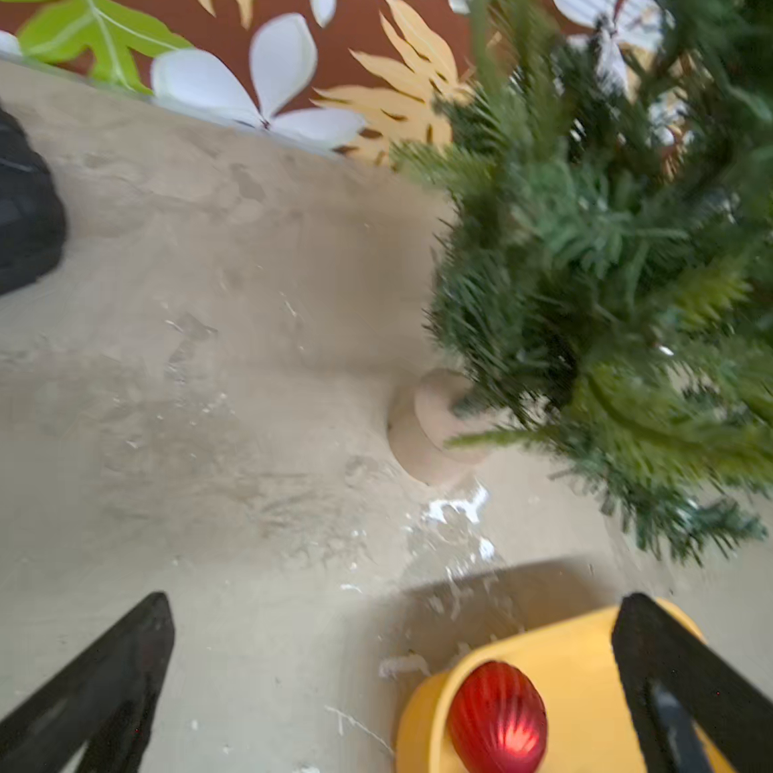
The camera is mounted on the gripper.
I need to move sideways to line up with the glossy faceted red bauble, and the move is 2.2 in to the right.
Ignoring sideways offset, the glossy faceted red bauble is ahead of the fingertips along the approach axis by 3.2 in.
